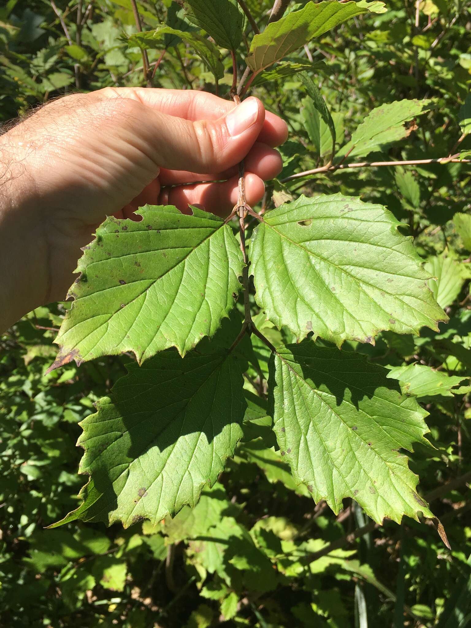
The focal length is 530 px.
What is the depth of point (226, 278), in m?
0.250
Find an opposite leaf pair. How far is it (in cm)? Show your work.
Position in the image: (206, 385)
Opposite edges: (59, 363), (442, 319)
Apparent span = sqrt((442 - 59)^2 + (363 - 319)^2) = 386 px
True span: about 17.9 cm
Depth = focal length * true span / apparent span = 530 * 17.9 / 386 = 24.6 cm
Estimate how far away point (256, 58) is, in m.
0.274
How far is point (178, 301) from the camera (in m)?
0.238
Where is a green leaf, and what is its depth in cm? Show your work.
Position in the image: (338, 271)
Opposite edges: (252, 239), (446, 316)
Apparent span = sqrt((446 - 252)^2 + (316 - 239)^2) = 209 px
True span: about 9.6 cm
Depth = focal length * true span / apparent span = 530 * 9.6 / 209 = 24.3 cm
